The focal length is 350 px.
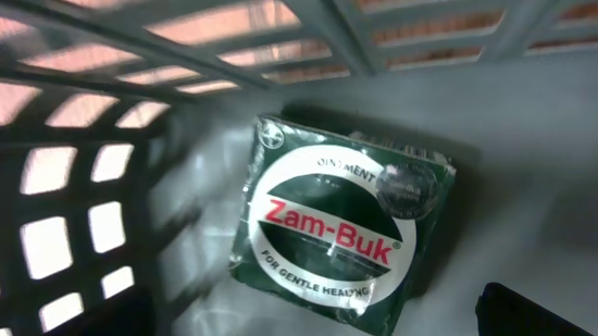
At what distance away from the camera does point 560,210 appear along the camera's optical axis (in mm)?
113

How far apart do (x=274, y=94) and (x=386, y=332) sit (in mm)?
95

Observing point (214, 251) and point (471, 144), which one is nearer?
point (471, 144)

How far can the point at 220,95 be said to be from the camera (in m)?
0.143

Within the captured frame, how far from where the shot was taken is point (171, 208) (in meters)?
0.162

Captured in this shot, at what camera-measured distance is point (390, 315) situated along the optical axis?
114 millimetres

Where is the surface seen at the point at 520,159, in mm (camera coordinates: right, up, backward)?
(73, 3, -114)

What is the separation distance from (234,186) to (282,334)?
0.069 metres

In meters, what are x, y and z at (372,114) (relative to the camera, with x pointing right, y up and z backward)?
(0.027, 0.019, -0.128)

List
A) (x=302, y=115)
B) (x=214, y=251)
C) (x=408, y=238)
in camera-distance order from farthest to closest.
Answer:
(x=214, y=251), (x=302, y=115), (x=408, y=238)

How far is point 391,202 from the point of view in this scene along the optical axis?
10.9 cm

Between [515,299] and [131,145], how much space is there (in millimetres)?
143

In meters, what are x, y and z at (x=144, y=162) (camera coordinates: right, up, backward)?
(-0.067, 0.002, -0.155)

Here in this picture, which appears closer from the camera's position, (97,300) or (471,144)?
(471,144)

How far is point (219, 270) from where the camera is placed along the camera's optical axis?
0.529ft

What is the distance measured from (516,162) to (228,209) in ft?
0.370

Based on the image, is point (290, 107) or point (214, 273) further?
point (214, 273)

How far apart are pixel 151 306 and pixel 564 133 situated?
13.5 centimetres

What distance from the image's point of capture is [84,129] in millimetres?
123

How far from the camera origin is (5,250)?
11.3 cm

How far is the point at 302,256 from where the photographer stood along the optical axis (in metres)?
0.120

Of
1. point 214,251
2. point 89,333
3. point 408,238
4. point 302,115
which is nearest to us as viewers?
point 89,333

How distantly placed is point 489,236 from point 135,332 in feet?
0.378
